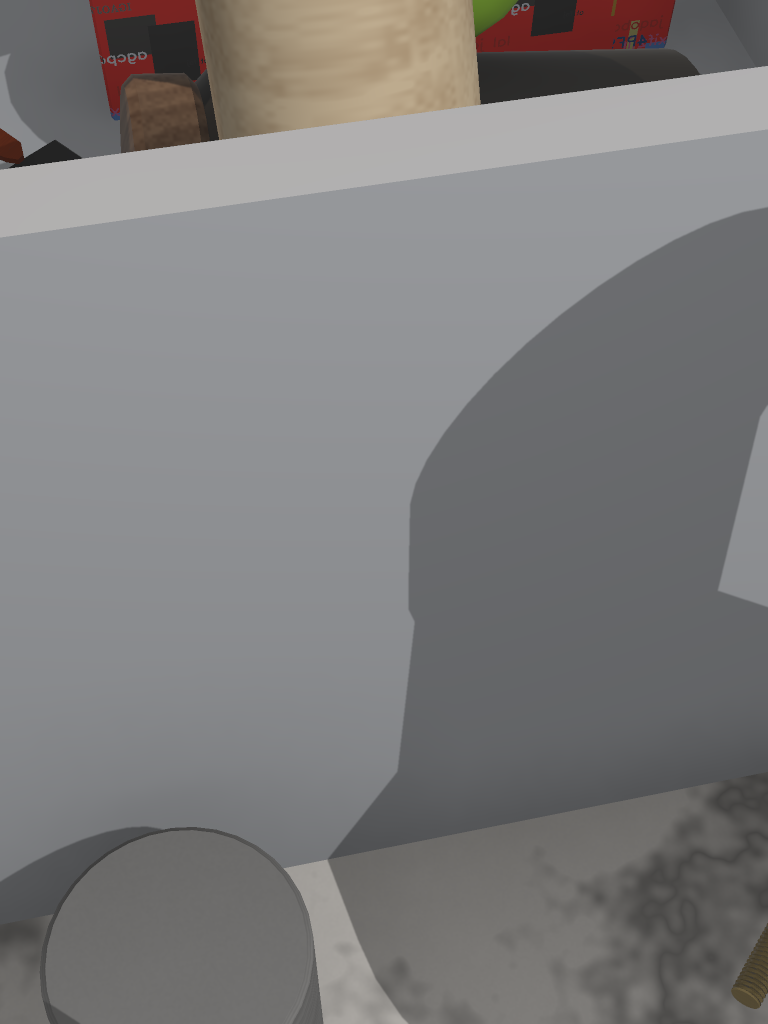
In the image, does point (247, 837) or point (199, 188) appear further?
point (247, 837)

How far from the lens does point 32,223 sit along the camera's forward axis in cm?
14.8

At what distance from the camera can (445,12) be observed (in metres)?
0.239

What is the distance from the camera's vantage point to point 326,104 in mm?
238

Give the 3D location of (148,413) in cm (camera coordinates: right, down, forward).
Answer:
(-2.8, -1.2, 17.2)

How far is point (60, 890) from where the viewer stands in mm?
271

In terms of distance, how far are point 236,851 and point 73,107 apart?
26.9 centimetres

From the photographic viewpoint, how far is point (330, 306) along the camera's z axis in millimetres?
164

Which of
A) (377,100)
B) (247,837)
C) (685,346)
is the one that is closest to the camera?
(685,346)

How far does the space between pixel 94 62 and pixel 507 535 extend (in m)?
0.293

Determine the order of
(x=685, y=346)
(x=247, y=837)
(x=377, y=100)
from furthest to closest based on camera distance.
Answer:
(x=247, y=837) > (x=377, y=100) > (x=685, y=346)

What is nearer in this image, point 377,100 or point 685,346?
point 685,346

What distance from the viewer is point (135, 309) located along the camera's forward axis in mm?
158

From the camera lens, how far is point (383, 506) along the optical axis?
19.7 cm

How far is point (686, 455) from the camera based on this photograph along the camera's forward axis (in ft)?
0.663

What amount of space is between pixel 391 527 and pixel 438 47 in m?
0.090

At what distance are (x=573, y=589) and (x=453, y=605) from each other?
2.0cm

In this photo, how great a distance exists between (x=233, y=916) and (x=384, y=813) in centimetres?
5.1

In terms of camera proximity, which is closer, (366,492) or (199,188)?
(199,188)

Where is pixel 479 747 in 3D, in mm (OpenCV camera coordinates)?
(17, 43, 260)

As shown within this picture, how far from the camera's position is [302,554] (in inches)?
7.93

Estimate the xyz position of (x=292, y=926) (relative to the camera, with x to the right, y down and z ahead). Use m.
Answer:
(-0.015, 0.067, 0.229)
